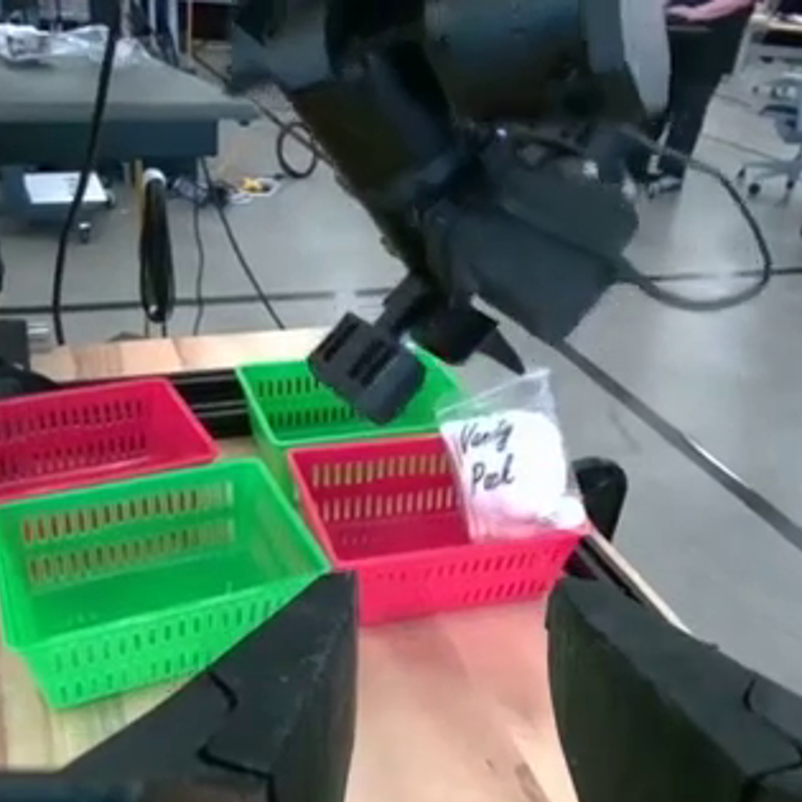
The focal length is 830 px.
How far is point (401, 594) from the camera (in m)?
0.446
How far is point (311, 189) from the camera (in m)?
4.583
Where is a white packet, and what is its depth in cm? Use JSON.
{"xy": [502, 431], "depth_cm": 47.7}
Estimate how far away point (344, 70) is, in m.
0.286
